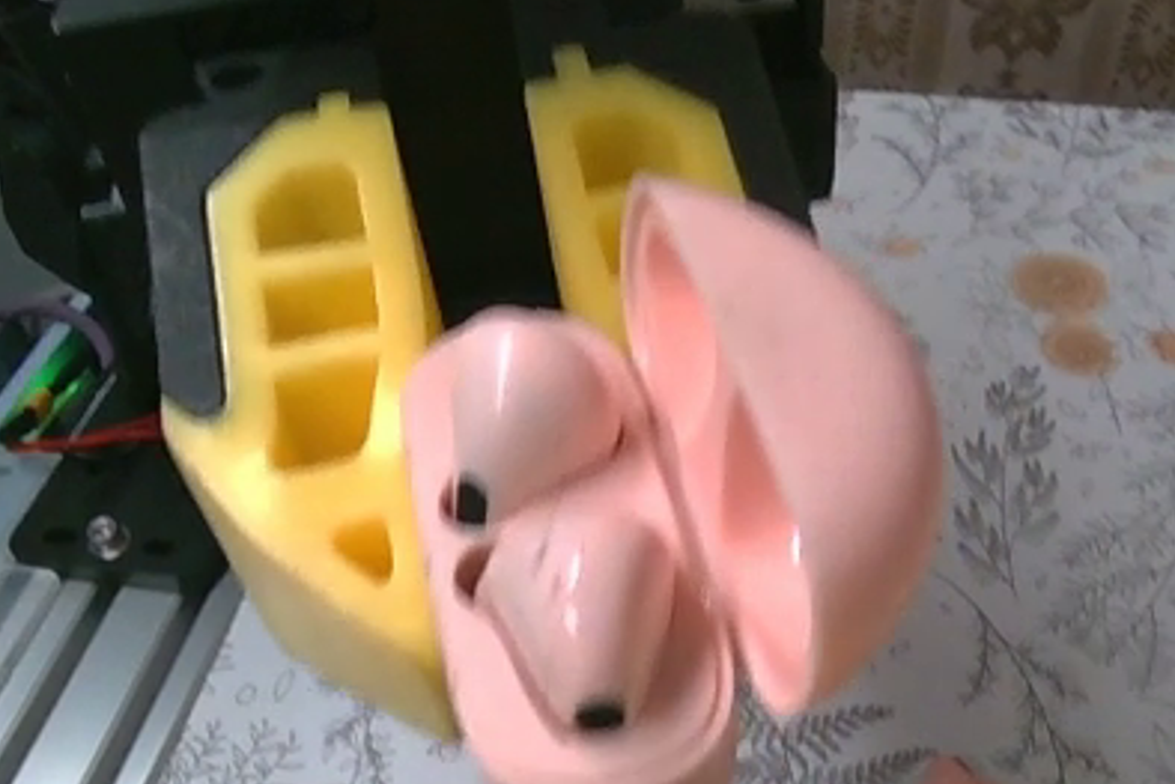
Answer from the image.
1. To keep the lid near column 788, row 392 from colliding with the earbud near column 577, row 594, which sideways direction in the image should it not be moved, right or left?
Left.
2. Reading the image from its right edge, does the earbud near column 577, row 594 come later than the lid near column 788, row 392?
Yes.
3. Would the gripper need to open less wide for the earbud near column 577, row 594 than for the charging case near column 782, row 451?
Yes.
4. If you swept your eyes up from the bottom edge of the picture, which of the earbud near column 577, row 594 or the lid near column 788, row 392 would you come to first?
The earbud.
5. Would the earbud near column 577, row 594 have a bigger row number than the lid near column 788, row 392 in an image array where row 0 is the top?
Yes.
